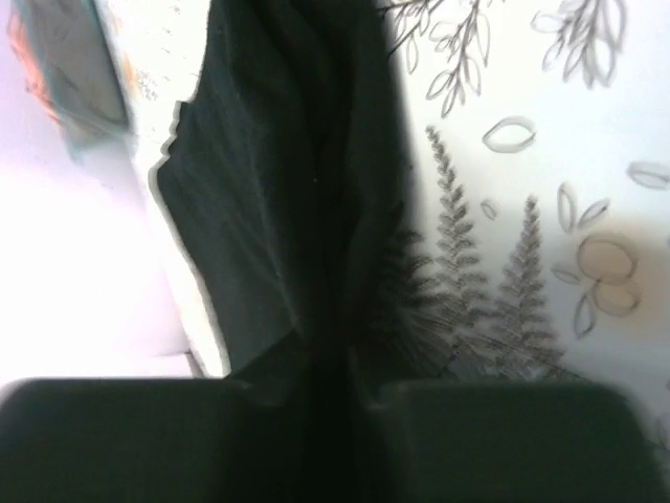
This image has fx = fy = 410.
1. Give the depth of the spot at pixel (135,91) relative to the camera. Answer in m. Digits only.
0.420
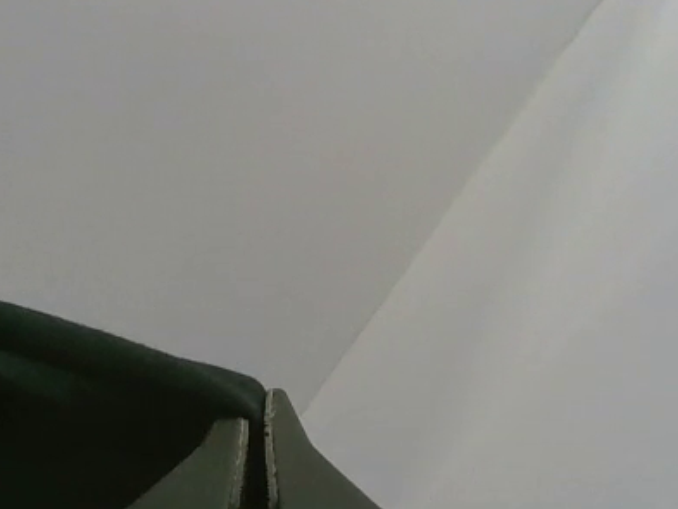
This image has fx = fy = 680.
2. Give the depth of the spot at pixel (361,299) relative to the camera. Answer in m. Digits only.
0.735
